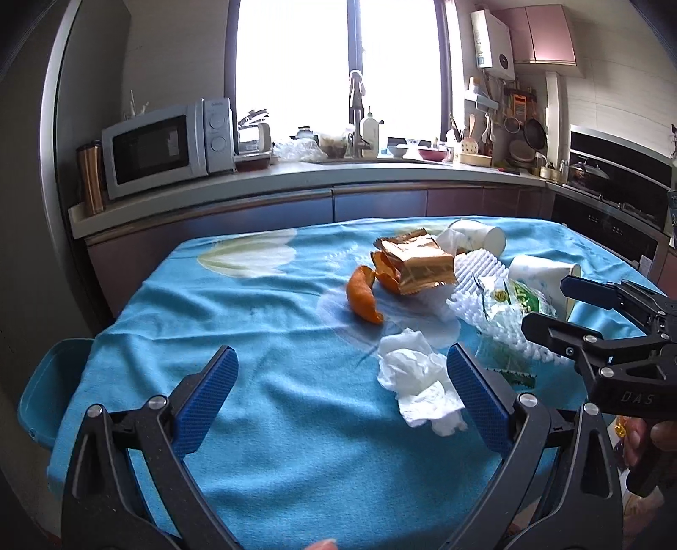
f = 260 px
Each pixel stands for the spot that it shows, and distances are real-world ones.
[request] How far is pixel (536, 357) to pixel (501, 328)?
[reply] 3.6 centimetres
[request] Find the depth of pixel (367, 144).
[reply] 114.0 centimetres
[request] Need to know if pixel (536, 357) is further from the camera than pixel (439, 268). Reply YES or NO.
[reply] NO
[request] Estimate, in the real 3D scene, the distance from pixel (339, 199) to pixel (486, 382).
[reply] 67.5 centimetres
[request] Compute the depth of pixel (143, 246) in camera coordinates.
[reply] 51.6 centimetres
